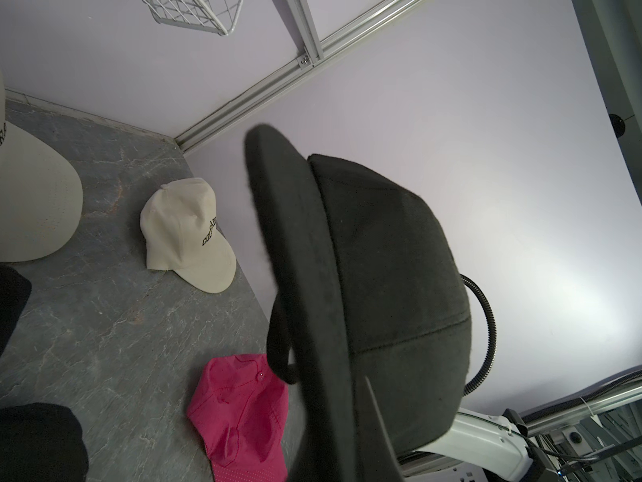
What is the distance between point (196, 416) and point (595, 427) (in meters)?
0.914

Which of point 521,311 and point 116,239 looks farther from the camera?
point 521,311

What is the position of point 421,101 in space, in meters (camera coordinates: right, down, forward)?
(0.240, -0.312, 0.628)

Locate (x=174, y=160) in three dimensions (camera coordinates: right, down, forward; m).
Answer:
(-0.325, -0.169, 0.620)

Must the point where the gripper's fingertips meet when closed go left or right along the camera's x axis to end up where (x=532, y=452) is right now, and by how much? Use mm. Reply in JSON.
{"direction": "right", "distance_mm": 276}

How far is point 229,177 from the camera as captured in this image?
701mm

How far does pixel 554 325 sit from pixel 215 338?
799 mm

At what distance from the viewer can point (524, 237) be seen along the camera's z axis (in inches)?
25.21

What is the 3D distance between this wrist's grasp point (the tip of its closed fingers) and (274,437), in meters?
0.428

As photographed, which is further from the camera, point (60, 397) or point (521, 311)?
point (521, 311)

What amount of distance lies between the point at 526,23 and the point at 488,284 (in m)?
0.569

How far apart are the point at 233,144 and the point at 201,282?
34.6cm

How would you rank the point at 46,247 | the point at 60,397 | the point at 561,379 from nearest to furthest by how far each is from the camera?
the point at 60,397 < the point at 46,247 < the point at 561,379

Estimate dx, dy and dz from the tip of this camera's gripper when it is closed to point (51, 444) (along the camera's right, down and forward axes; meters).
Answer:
(-0.195, 0.085, 0.107)

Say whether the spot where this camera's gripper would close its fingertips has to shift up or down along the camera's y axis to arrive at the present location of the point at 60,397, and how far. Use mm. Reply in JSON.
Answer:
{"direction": "down", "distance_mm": 95}

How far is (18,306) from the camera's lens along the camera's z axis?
22.7 cm

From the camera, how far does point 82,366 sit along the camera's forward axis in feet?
1.014

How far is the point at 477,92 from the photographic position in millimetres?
610

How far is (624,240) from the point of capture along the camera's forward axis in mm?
610

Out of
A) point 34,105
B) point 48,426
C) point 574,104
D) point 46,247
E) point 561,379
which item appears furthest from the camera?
point 561,379

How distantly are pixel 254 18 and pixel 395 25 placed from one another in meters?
0.336

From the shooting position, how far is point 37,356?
28.1cm

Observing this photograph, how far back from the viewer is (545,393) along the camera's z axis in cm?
68.2

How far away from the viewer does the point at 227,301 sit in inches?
23.03

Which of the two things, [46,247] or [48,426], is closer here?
[48,426]

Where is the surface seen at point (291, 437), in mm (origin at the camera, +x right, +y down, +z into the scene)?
(-61, 388, 582)

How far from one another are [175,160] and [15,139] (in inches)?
11.38
